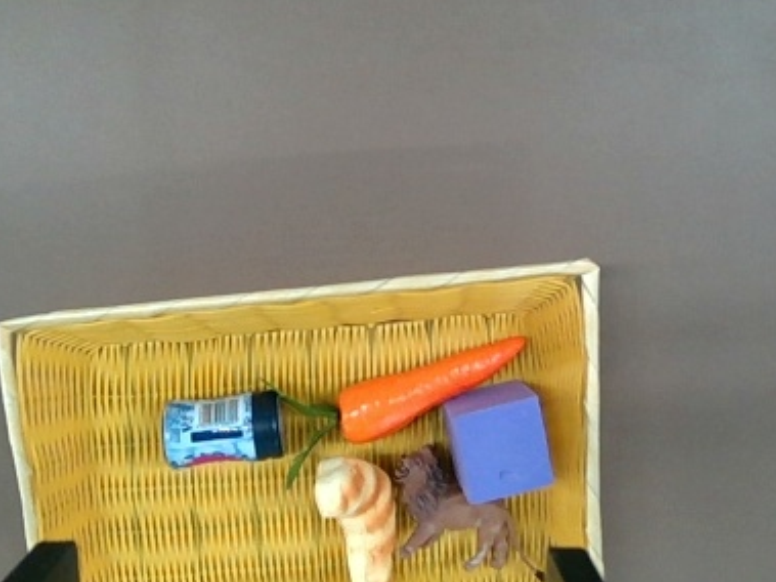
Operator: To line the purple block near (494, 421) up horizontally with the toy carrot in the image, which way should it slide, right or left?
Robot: left
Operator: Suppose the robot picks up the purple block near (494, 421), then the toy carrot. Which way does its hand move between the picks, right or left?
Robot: left
